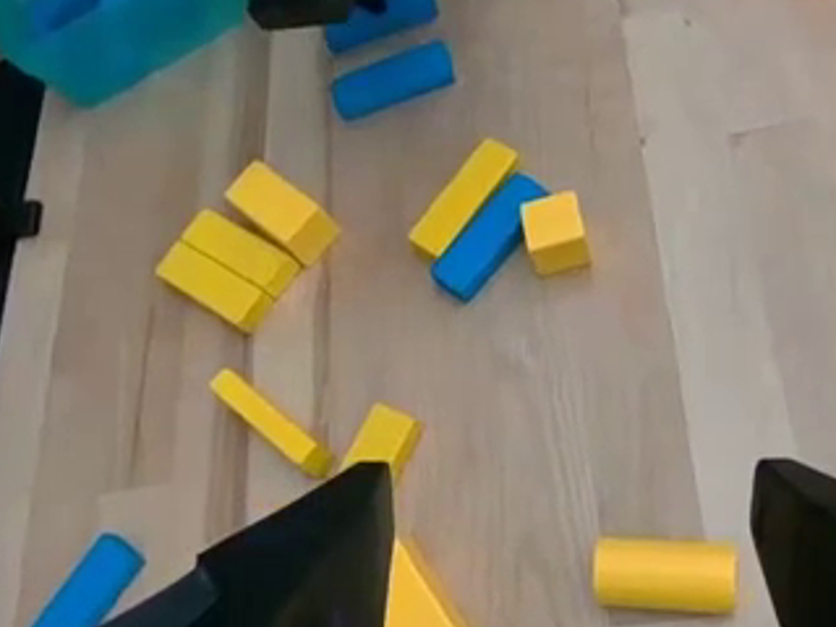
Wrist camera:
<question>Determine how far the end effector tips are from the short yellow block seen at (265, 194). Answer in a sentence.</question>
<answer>The Euclidean distance from the gripper fingertips to the short yellow block seen at (265, 194) is 422 mm.</answer>
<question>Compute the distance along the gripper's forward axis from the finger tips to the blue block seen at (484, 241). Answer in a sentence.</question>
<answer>The forward distance from the fingertips along the gripper's pointing direction to the blue block seen at (484, 241) is 354 mm.</answer>
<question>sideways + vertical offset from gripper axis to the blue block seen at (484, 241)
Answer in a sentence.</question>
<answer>The alignment correction needed for the blue block seen at (484, 241) in the end effector's frame is 18 mm to the left and 50 mm down.</answer>
